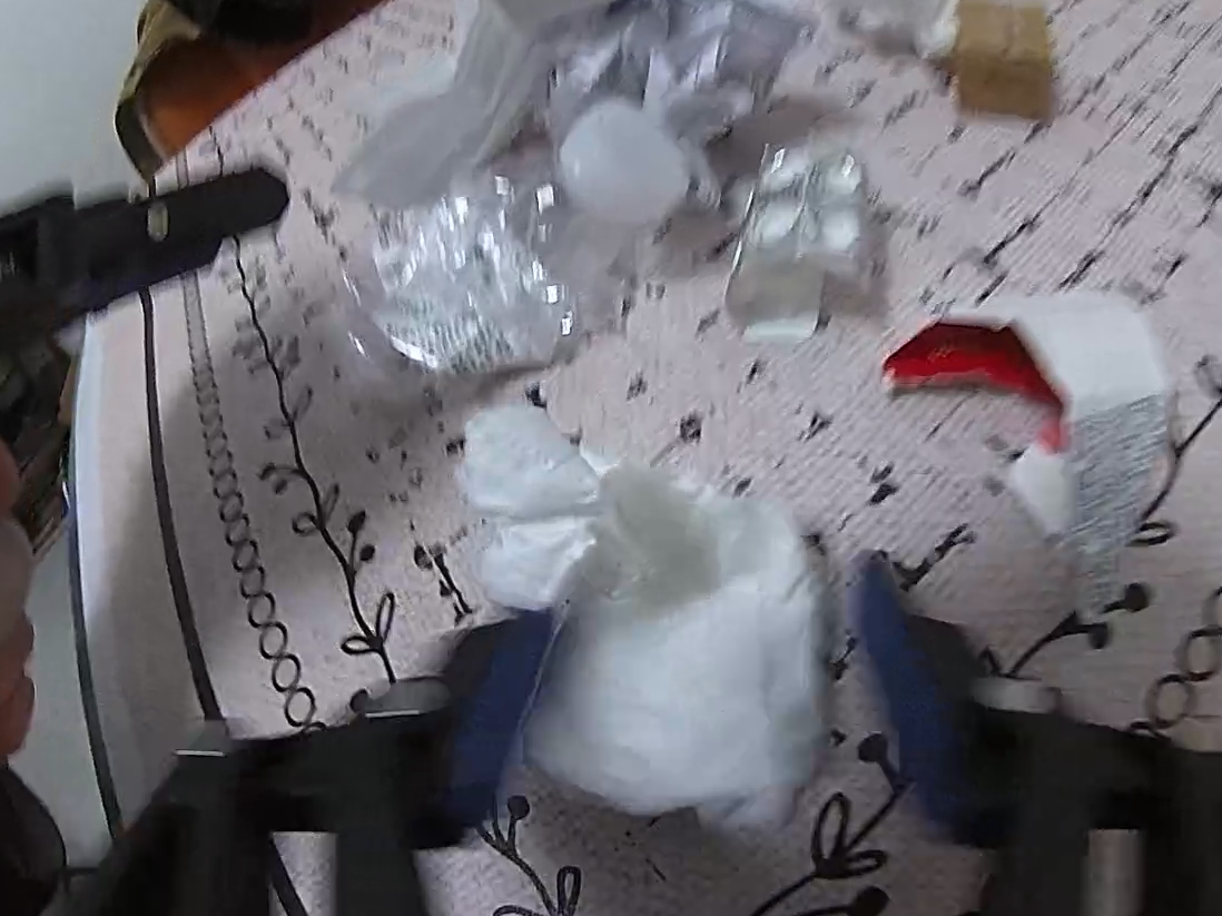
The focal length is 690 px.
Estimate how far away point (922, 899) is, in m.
0.091
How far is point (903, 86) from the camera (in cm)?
21.9
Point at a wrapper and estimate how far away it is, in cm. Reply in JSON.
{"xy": [1027, 385], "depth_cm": 13.9}
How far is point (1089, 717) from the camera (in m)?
0.102
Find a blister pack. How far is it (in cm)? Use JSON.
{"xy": [805, 240], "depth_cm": 14.4}
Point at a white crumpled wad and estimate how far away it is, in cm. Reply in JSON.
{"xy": [682, 686], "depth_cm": 10.3}
